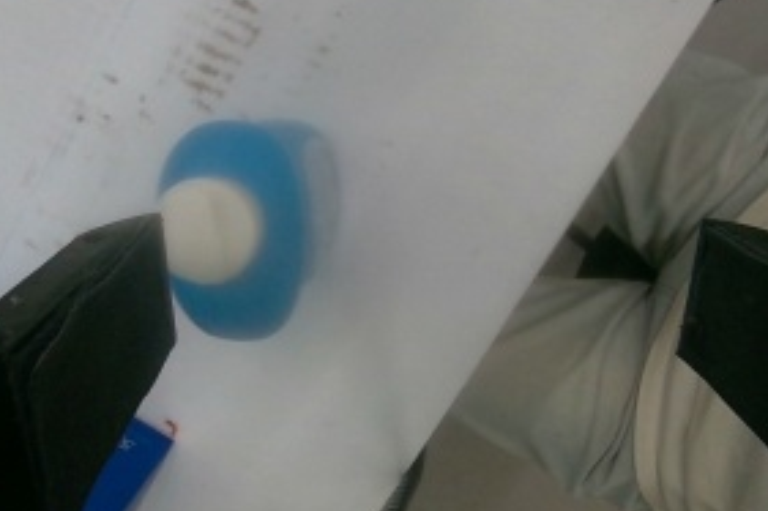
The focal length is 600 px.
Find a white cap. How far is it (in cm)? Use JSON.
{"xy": [211, 214], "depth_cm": 17.2}
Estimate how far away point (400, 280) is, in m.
0.372
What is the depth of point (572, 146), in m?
0.361
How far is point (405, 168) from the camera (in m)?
0.364
